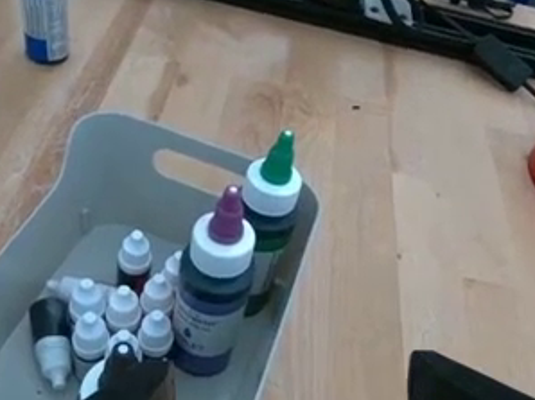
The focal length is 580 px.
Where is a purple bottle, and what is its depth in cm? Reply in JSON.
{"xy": [218, 273], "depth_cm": 25.3}
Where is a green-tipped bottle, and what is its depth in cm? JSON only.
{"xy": [273, 182], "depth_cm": 26.9}
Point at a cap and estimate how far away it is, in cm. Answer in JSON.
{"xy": [157, 336], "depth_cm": 28.0}
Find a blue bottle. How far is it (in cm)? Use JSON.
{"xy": [45, 2], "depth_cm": 42.6}
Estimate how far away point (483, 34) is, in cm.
61.8
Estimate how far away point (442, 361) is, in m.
0.098
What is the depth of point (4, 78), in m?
0.444
